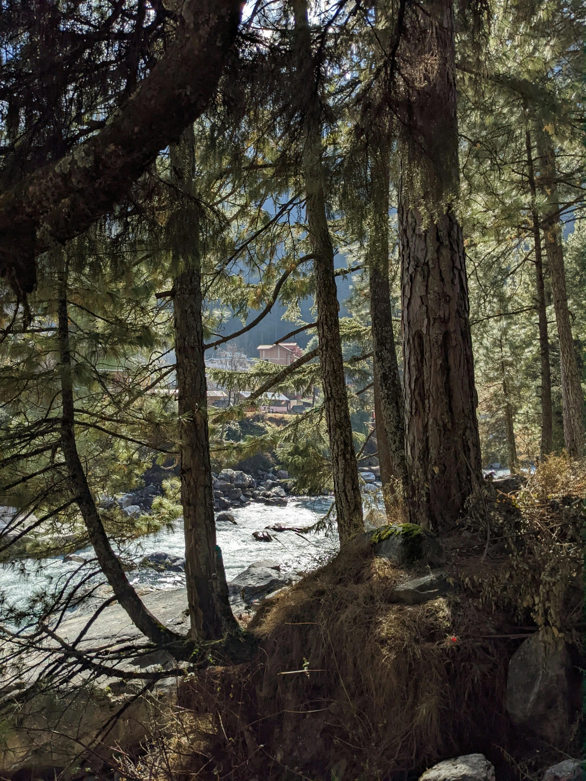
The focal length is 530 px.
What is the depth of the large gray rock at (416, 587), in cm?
349.6
